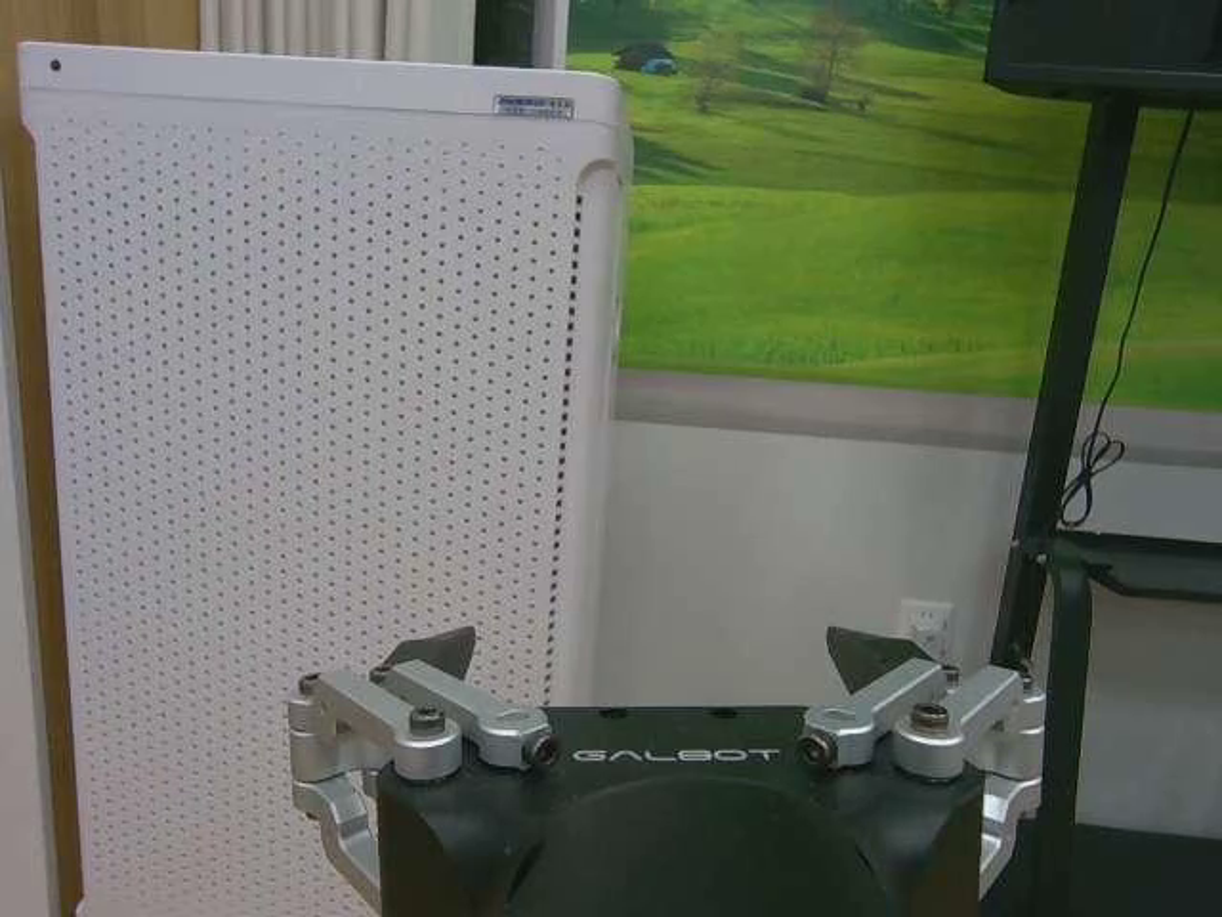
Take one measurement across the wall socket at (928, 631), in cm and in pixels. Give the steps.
Physical span ≈ 8.5 cm
Edges: (898, 631), (951, 631)
Apparent span = 951 − 898 = 53 px
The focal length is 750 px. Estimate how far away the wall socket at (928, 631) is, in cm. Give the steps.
Depth = focal length × physical span / apparent span = 750 × 8.5 / 53 = 120.3 cm
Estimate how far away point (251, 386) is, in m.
0.731
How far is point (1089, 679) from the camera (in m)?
1.237
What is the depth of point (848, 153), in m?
1.121
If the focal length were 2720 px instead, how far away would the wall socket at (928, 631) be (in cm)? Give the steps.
Depth = focal length × physical span / apparent span = 2720 × 8.5 / 53 = 436.2 cm
